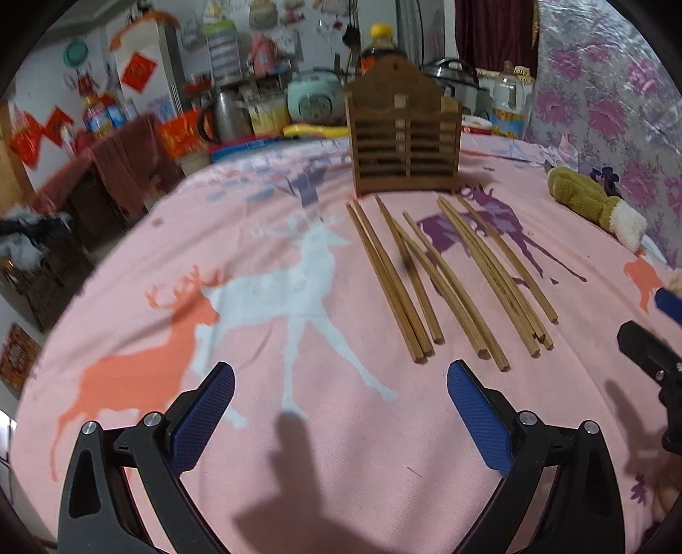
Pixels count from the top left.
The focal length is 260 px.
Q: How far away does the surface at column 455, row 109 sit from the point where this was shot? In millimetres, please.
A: 252 millimetres
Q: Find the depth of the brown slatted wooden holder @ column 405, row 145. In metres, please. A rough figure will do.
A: 0.28 metres
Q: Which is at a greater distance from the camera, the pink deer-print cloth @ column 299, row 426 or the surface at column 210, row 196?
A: The surface at column 210, row 196
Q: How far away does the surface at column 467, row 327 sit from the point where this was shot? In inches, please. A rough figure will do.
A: 6 inches
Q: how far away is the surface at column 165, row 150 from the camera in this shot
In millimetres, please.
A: 1442 millimetres
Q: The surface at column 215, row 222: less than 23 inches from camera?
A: Yep
